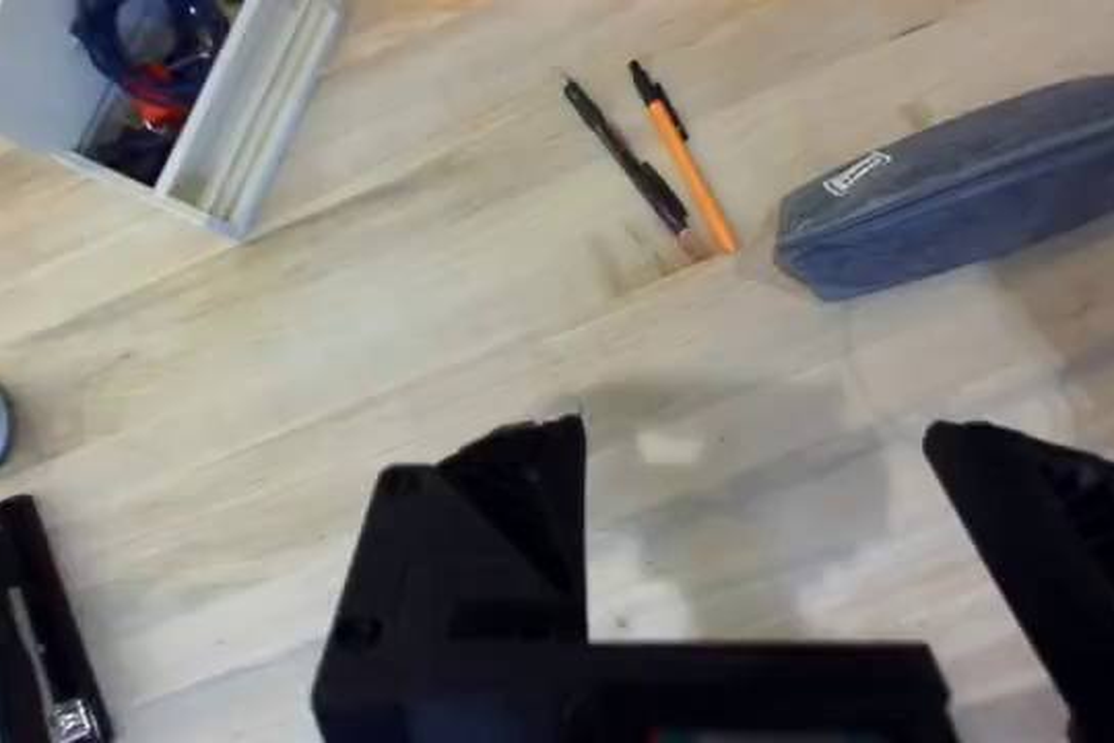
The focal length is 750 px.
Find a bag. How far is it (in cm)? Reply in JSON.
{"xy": [995, 176], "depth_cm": 39.1}
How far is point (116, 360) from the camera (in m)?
0.534
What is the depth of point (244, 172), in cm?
52.4
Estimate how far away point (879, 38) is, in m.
0.495
